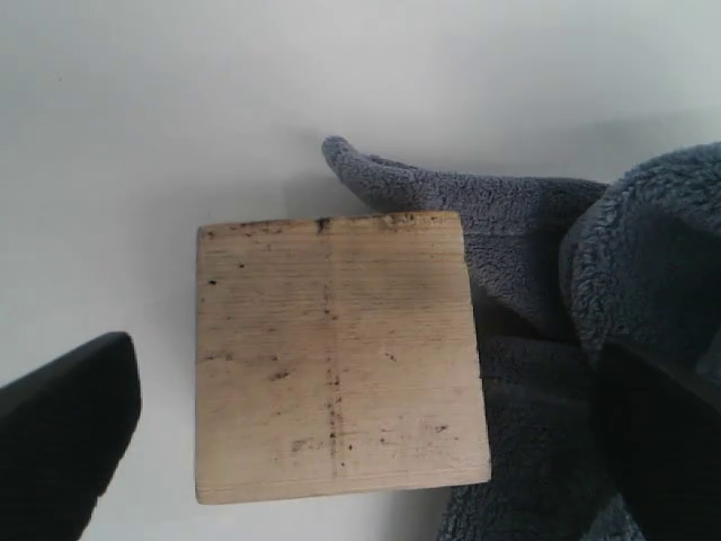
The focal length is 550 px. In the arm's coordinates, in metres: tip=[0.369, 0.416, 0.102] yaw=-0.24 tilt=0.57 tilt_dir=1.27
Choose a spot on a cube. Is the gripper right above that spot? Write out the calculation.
Cube: pixel (337, 355)
Spot straight below the gripper: (357, 396)
Offset right in the image ~ -0.006 m
Offset up in the image ~ 0.011 m
Image right, in the arm's axes = (cos(yaw), sin(yaw)) = (cos(-0.24), sin(-0.24)) = (0.971, -0.238)
Image up, in the arm's axes = (-sin(yaw), cos(yaw)) = (0.238, 0.971)
Move = offset right * image right + offset up * image up = -0.006 * (0.971, -0.238) + 0.011 * (0.238, 0.971) = (-0.003, 0.012) m
Target = tip + move = (0.369, 0.416) + (-0.003, 0.012) = (0.366, 0.428) m
Length of the move = sqrt((-0.003)**2 + 0.012**2) = 0.012 m
Lined up (within 0.02 m)? 0.012 < 0.02, so yes
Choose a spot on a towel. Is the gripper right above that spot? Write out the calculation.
Towel: pixel (542, 258)
Spot straight below the gripper: (357, 396)
Offset right in the image ~ 0.069 m
Offset up in the image ~ 0.048 m
Image right, in the arm's axes = (cos(yaw), sin(yaw)) = (cos(-0.24), sin(-0.24)) = (0.971, -0.238)
Image up, in the arm's axes = (-sin(yaw), cos(yaw)) = (0.238, 0.971)
Move = offset right * image right + offset up * image up = 0.069 * (0.971, -0.238) + 0.048 * (0.238, 0.971) = (0.078, 0.030) m
Target = tip + move = (0.369, 0.416) + (0.078, 0.030) = (0.447, 0.446) m
Length of the move = sqrt(0.078**2 + 0.030**2) = 0.084 m
Lined up (within 0.02 m)? 0.084 >= 0.02, so no
